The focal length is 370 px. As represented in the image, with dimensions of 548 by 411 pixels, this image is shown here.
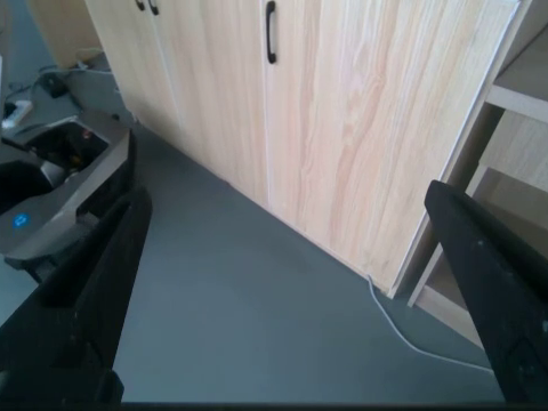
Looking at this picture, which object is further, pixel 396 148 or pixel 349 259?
pixel 349 259

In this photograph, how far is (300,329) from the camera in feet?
3.25

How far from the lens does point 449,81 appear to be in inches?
23.26

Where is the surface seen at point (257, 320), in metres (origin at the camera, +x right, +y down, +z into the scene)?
(-0.044, 0.312, 1.002)

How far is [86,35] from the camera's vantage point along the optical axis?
158.1 centimetres

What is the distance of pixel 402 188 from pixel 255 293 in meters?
0.50

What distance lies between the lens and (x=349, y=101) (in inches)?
28.50

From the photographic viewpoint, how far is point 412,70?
616mm

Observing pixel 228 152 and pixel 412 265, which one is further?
pixel 228 152

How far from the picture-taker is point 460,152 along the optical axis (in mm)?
658

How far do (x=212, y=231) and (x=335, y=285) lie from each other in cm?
40.6

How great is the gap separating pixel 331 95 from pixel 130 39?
0.68 metres

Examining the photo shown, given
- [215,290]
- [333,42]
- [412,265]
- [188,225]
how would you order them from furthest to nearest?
[188,225] > [215,290] > [412,265] > [333,42]

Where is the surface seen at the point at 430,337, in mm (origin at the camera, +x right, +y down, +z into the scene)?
(417, 352, 1010)

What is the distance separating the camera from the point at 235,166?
113.2cm

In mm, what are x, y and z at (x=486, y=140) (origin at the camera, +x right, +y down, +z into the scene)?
(371, -112, 676)

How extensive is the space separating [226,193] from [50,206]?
53.2 centimetres

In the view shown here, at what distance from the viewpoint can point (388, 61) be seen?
63.1cm

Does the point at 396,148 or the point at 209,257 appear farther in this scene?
the point at 209,257

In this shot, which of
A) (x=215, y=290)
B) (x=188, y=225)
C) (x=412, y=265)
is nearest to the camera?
(x=412, y=265)

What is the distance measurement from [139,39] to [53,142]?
1.331 ft

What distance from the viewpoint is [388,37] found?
0.61 metres

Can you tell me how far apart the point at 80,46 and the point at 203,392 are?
1493 millimetres
